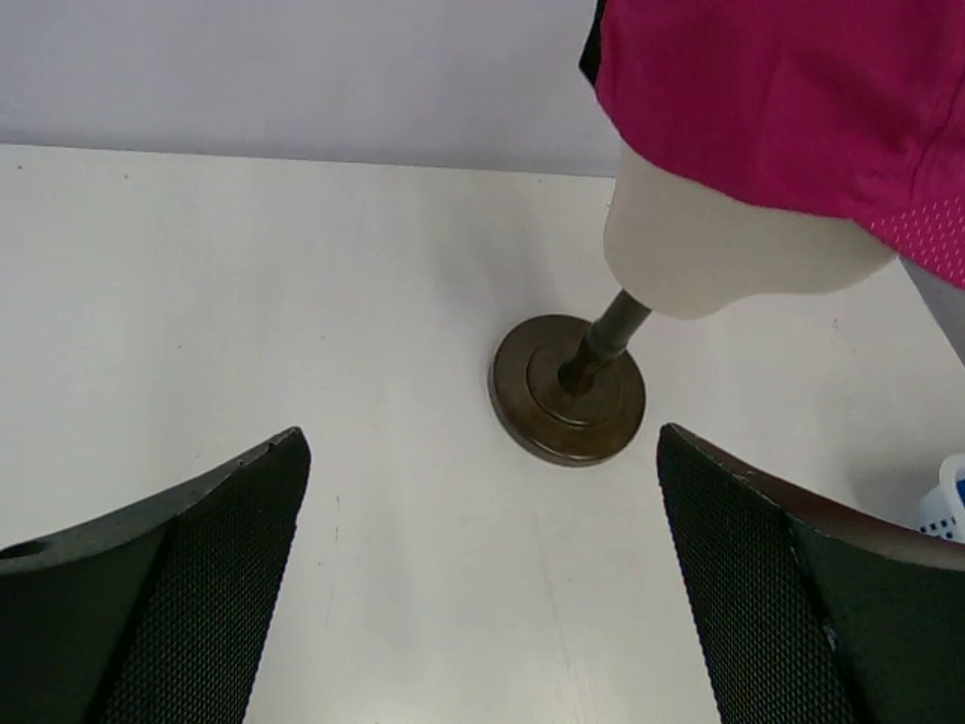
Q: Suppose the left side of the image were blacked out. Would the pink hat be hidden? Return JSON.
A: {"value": "no"}
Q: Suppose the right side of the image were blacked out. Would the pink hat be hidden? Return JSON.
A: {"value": "yes"}
